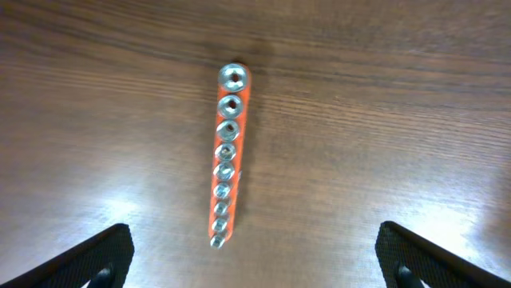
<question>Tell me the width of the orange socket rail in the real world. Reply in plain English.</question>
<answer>1.7 cm</answer>
